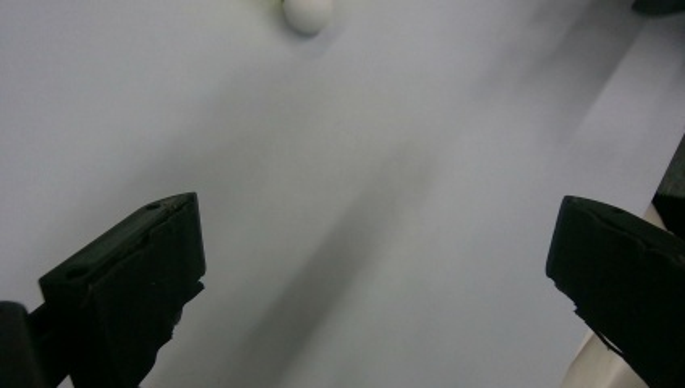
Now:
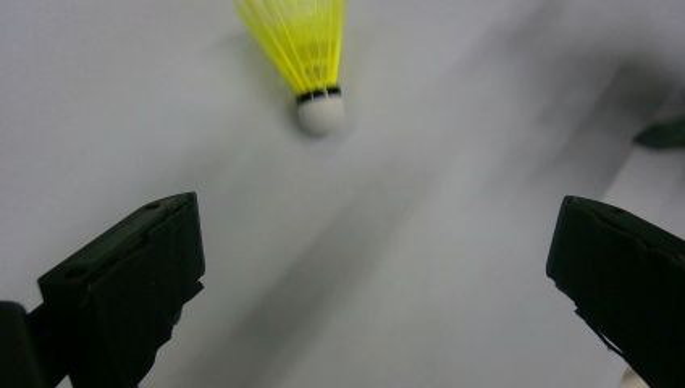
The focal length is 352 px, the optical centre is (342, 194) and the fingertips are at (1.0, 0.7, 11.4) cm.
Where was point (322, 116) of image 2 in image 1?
[310, 11]
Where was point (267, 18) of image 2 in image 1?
out of view
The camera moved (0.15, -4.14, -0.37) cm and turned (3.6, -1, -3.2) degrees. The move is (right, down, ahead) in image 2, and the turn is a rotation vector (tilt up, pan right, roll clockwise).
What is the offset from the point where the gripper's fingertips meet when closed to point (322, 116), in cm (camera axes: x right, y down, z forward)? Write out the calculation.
Match in image 1: (310, 11)
Lens distortion: small
With the camera's turn undone = (310, 11) rotated by (-3.6, 1, 3.2) degrees = (326, 37)
Parallax in y = 37 - 116 = -79 px
Pixels from centre = 37 - 194 = -157 px
Depth = (focal length × move down - pixels from centre × move ahead) / parallax = (352 × (-4.14) - (-157) × (-0.37)) / (-79) = (-1457.28 - 58.09) / (-79) = -1515.37 / (-79) = 19.2 cm
Right of the camera = (x - centre x) × depth / focal length = (322 - 342) × 19.2 / 352 = -1.1 cm
Down from the camera = (y - centre y) × depth / focal length = (116 - 194) × 19.2 / 352 = -4.3 cm
From the fingertips = (right, down, depth) - fingertips = (-1.1, -4.3, 19.2) - (1.0, 0.7, 11.4) = (-2.1, -5.0, 7.8) cm
Between the fingers? no
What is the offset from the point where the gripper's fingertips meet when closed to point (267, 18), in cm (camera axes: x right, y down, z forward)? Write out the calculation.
Match in image 1: out of view, so can't triangulate
Depth ≈ 18.5 cm
Right of the camera = (x - centre x) × depth / focal length = (267 - 342) × 18.5 / 352 = -3.9 cm
Down from the camera = (y - centre y) × depth / focal length = (18 - 194) × 18.5 / 352 = -9.2 cm
From the fingertips = (right, down, depth) - fingertips = (-3.9, -9.2, 18.5) - (1.0, 0.7, 11.4) = (-4.9, -9.9, 7.1) cm
Between the fingers? no
